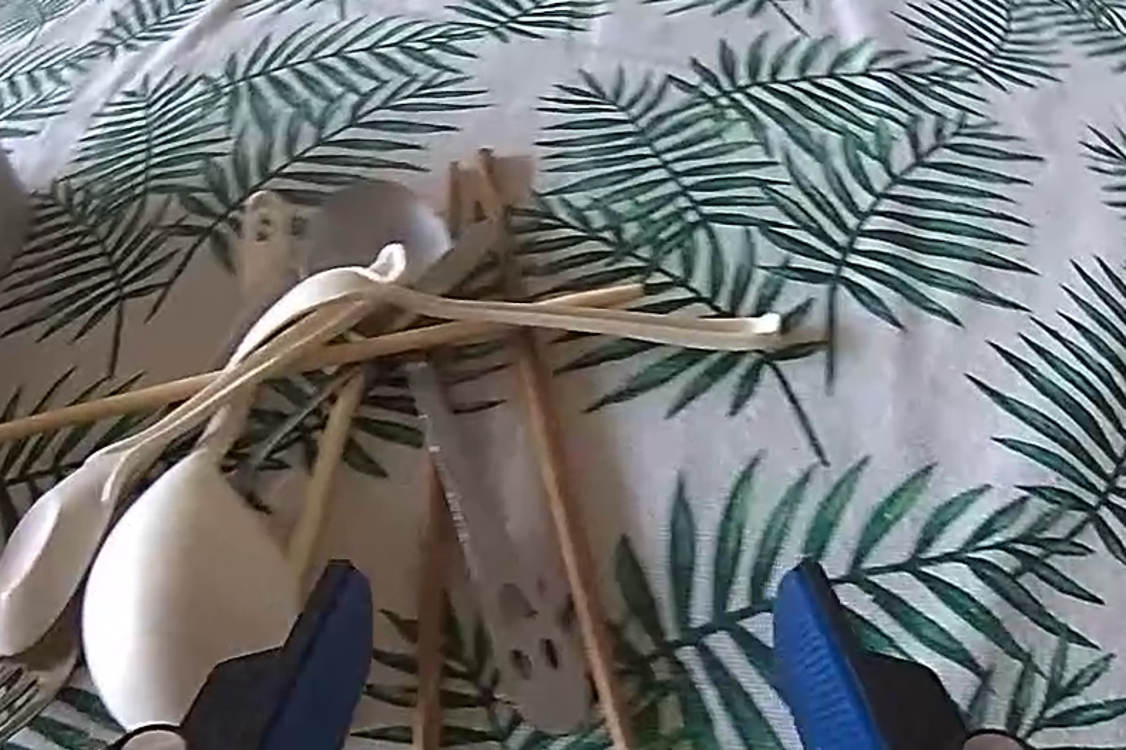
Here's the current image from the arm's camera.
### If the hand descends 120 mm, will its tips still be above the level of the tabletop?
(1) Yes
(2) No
(2) No

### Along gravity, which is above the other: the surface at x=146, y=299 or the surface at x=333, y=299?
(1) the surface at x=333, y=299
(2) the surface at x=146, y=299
(1) the surface at x=333, y=299

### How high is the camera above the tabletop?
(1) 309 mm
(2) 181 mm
(2) 181 mm

